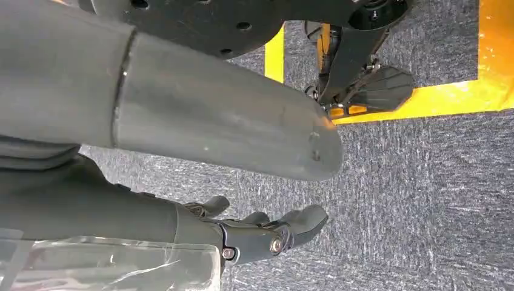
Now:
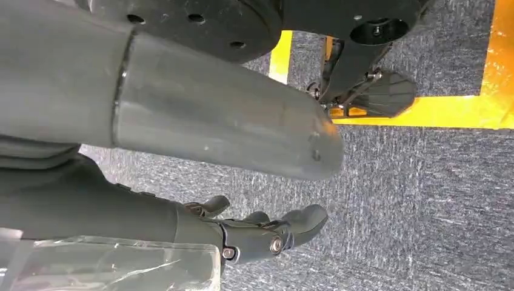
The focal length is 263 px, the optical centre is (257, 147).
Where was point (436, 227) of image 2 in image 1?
[453, 217]
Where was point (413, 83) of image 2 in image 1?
[409, 75]
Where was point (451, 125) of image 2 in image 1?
[453, 112]
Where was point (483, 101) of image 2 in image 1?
[482, 84]
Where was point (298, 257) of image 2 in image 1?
[314, 265]
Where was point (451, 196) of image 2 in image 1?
[464, 183]
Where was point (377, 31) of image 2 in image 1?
[374, 16]
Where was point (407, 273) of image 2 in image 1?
[429, 269]
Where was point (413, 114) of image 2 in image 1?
[414, 105]
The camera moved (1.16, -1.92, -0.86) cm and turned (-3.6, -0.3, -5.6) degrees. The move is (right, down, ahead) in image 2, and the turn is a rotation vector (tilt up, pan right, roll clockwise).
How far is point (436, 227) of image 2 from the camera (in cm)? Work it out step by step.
In image 1: (453, 217)
Lens distortion: small
With the camera's turn undone = (453, 217) rotated by (3.6, 0.3, 5.6) degrees = (445, 218)
Parallax in x = 445 − 436 = 9 px, too small to triangulate
Depth ≈ 51.8 cm
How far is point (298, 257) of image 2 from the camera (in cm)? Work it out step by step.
In image 1: (314, 265)
Lens distortion: small
With the camera's turn undone = (314, 265) rotated by (3.6, 0.3, 5.6) degrees = (303, 251)
Parallax in y = 251 − 257 = -6 px, too small to triangulate
Depth ≈ 67.4 cm
